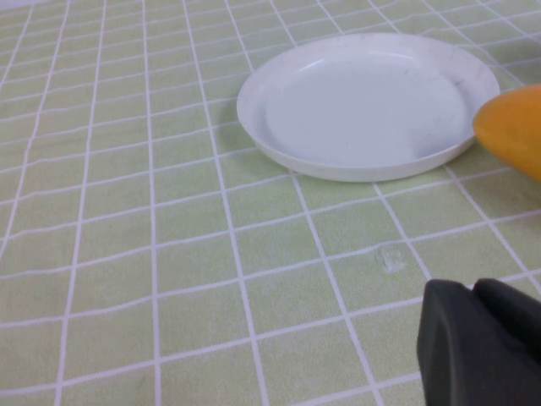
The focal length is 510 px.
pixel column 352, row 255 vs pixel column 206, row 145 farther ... pixel column 206, row 145
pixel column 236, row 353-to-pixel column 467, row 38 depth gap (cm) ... 20.2
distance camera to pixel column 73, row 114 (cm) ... 45.6
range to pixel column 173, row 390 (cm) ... 24.3
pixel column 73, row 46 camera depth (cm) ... 57.2
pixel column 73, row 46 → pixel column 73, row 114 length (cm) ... 15.7
